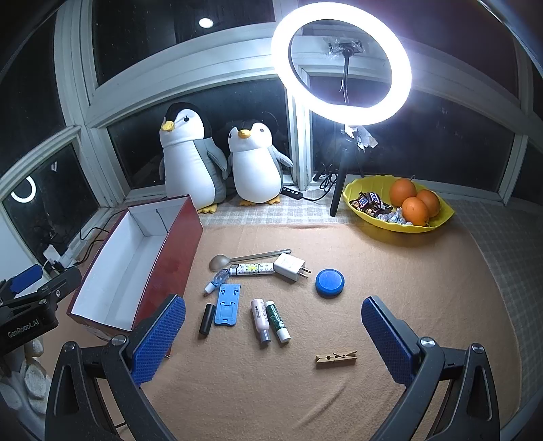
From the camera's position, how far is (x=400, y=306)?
0.299 m

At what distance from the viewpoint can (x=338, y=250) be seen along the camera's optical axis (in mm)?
409

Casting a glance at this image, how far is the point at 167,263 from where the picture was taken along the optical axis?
321 mm

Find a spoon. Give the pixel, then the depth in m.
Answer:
(219,262), 0.410 m

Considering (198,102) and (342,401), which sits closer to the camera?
(342,401)

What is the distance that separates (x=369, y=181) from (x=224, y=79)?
0.462 m

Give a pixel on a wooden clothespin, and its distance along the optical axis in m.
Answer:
[336, 359], 0.244 m

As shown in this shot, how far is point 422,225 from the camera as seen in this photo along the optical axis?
1.282 feet

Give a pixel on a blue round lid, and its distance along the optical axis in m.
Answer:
(330,282), 0.340 m

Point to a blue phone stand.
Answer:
(226, 304)

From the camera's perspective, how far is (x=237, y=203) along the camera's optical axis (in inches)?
22.66

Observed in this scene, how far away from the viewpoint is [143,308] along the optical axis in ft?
0.768

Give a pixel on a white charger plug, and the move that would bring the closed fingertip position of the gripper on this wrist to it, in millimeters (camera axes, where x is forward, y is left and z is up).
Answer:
(289, 267), offset (234, -29, -19)

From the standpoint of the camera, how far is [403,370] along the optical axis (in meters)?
0.058

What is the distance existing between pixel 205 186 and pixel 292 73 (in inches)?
13.54

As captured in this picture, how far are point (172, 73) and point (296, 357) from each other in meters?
0.664

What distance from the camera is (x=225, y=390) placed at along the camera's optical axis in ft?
0.768

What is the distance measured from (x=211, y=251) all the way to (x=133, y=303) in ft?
0.689

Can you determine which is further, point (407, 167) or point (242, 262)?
point (407, 167)

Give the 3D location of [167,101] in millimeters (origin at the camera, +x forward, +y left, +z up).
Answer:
(471, 313, 401)

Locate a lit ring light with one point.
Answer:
[341, 64]

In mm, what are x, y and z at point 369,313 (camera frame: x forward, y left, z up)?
(97, -51, -41)

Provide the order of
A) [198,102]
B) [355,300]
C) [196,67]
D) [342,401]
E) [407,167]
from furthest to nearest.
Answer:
1. [407,167]
2. [198,102]
3. [196,67]
4. [355,300]
5. [342,401]
